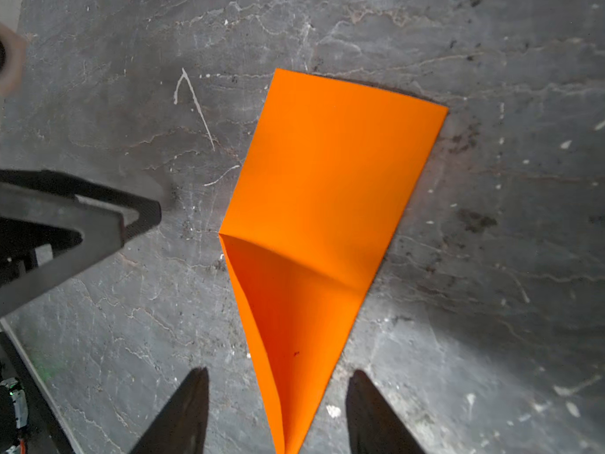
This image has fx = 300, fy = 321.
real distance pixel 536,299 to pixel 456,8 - 12.0 centimetres
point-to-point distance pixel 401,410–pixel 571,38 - 16.0 centimetres
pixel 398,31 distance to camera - 14.5 centimetres
